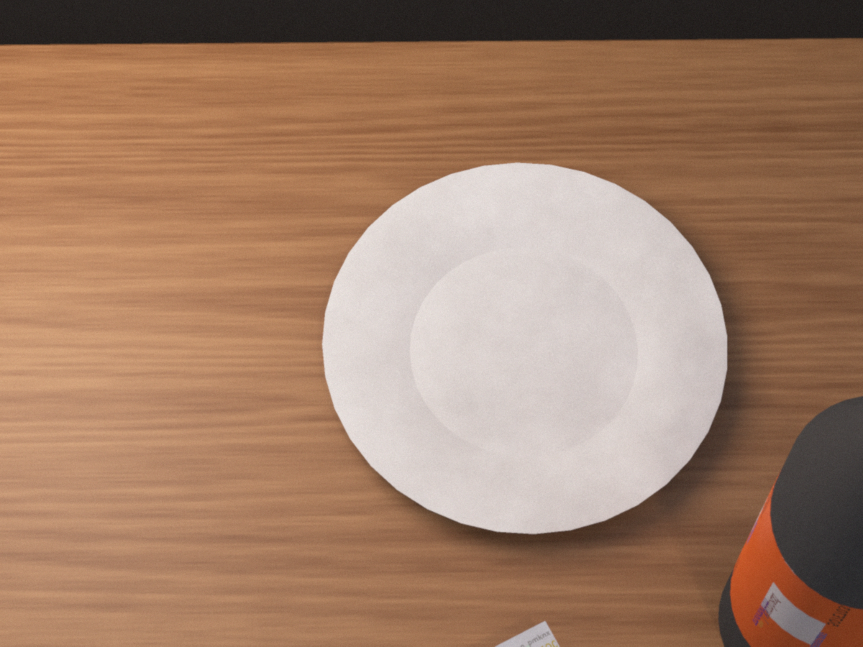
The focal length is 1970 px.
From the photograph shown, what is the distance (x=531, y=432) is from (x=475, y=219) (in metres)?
0.116

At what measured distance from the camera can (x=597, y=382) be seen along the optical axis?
0.967 metres

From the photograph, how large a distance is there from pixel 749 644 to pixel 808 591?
106 mm

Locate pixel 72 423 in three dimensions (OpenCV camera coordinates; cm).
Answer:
(-17.5, 4.9, 96.1)

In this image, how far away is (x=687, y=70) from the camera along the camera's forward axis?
1.045m

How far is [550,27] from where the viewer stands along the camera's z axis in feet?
3.900

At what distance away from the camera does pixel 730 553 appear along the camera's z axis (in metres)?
0.936

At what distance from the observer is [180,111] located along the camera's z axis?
1.033 meters

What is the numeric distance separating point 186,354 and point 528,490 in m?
0.184

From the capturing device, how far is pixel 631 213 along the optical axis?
0.994 m

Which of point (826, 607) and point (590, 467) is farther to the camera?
point (590, 467)

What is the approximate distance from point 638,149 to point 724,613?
25.6 centimetres

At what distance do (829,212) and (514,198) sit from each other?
16.2cm

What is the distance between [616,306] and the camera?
0.984 m

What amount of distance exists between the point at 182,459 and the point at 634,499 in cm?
21.8

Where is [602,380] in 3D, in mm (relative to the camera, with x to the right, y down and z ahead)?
(84, 28, 967)

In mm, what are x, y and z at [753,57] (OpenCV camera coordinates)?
(171, -141, 1049)

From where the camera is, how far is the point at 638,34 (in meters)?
1.196

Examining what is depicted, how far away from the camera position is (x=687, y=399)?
3.130 ft

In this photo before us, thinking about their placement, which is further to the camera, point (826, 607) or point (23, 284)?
point (23, 284)
